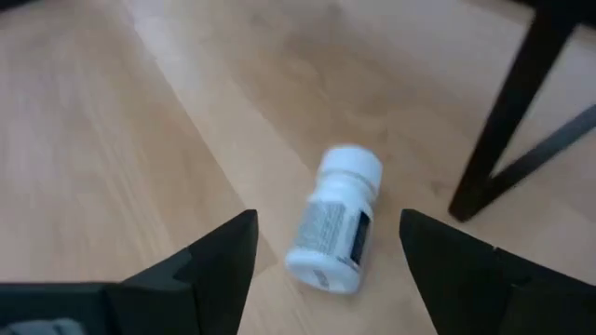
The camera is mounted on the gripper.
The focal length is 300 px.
Query: whether the white medicine bottle near <337, 231> is farther from the viewer than pixel <122, 24>
(Y/N)
Result: N
Query: Not the pixel distance, the real one: how far is pixel <285, 98> from pixel <122, 24>? Reply in plain English.
Result: Measured in 3D, the distance from pixel <285, 98> to pixel <122, 24> is 0.257 m.
Query: how far away is pixel <285, 98> from the camera in this shot
Reply in plain English.
Result: The estimated depth of pixel <285, 98> from the camera is 0.240 m.
Query: Seen from the camera, which is farther off, pixel <483, 105> or pixel <127, 262>? Reply in plain English.
Result: Comparing pixel <483, 105> with pixel <127, 262>, the object at greater depth is pixel <483, 105>.
Query: does pixel <315, 82> sit further than 0.4 m away from the lens
(Y/N)
Result: N
Query: Estimate, in the real 3D scene, the distance from pixel <127, 262> to the white medicine bottle near <337, 231>. Reply in plain English.
Result: The straight-line distance between pixel <127, 262> and the white medicine bottle near <337, 231> is 0.127 m.
